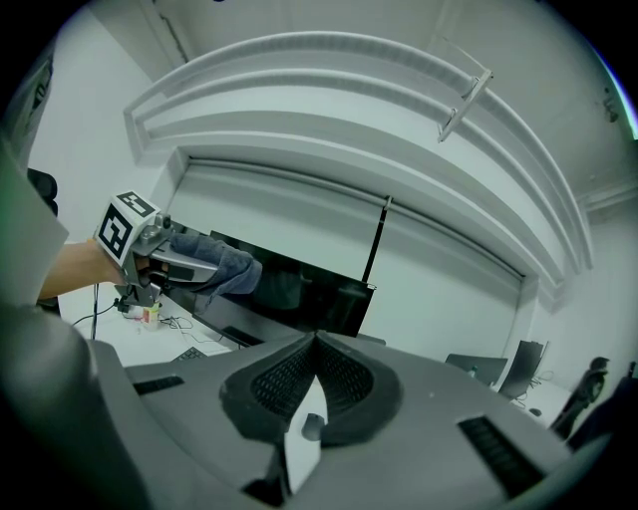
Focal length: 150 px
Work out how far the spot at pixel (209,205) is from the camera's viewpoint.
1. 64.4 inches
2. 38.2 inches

2.

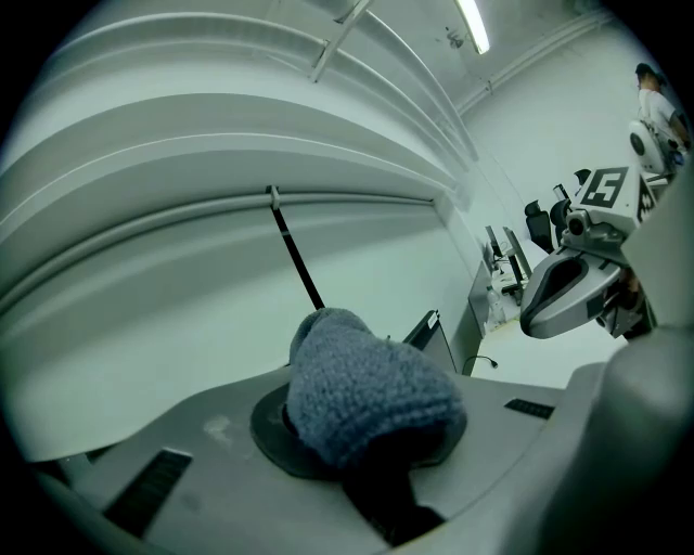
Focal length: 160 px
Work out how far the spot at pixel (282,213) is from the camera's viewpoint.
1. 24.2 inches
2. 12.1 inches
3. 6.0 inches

1.

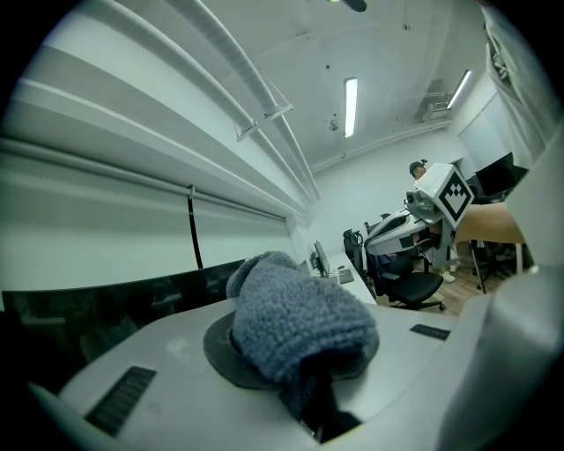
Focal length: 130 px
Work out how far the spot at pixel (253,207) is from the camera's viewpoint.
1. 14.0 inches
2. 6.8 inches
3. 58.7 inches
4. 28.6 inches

3.

